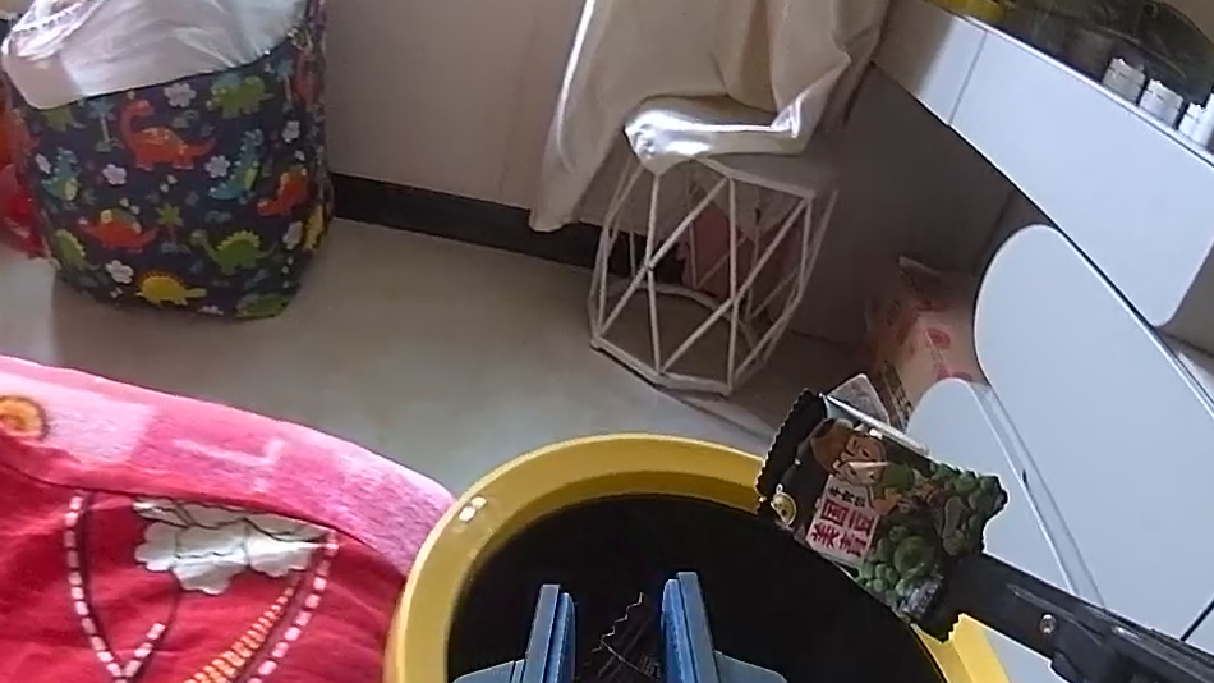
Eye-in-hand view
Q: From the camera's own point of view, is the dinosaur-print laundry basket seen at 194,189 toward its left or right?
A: left
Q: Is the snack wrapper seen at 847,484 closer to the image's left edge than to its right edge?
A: no
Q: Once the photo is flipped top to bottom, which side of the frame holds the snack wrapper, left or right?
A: right
